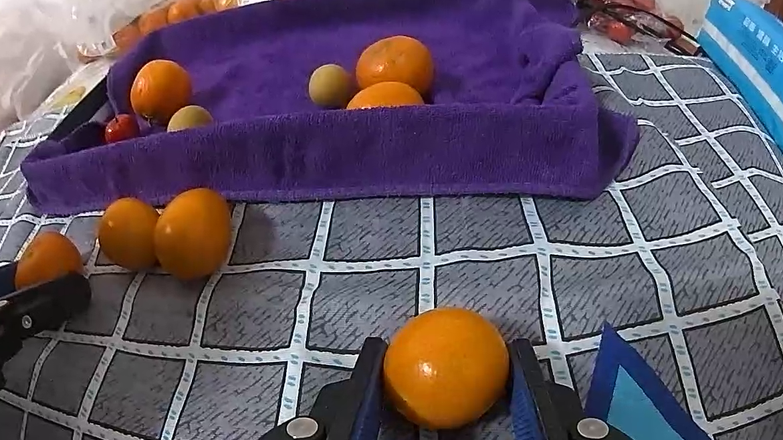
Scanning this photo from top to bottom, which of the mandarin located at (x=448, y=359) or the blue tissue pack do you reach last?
the mandarin

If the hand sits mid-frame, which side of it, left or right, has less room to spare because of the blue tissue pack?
right

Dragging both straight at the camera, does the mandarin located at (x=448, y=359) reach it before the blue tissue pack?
yes

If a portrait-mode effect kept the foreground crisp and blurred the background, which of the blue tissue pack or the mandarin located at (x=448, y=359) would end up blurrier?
the blue tissue pack

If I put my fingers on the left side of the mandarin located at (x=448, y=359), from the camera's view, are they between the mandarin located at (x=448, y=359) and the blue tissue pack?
no

